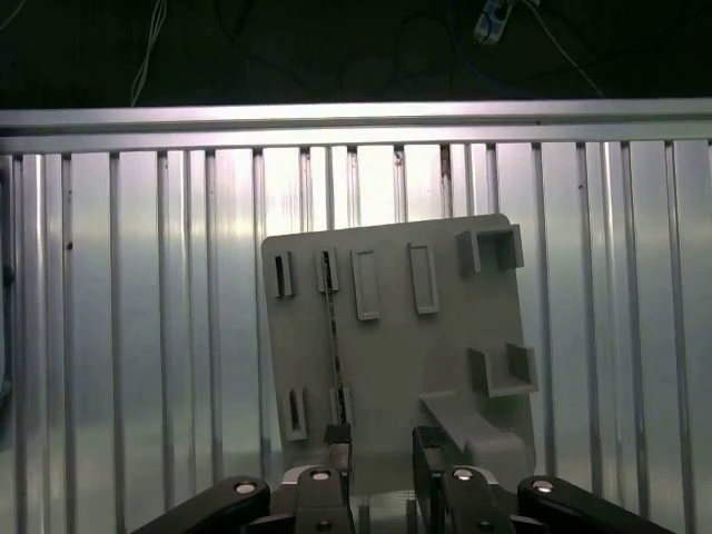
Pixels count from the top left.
**Question:** Quick one: the ribbed table at (146, 333) nearer the lens than pixel (214, 46)?
**Answer:** Yes

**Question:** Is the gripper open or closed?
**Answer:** It is open.

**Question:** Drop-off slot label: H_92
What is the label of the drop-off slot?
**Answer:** The drop-off slot is labelled H_92.

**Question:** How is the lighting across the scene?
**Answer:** Bright glare on the metal, dark background.

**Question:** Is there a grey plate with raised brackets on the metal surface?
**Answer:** Yes, a grey plate with raised brackets is on the metal surface.

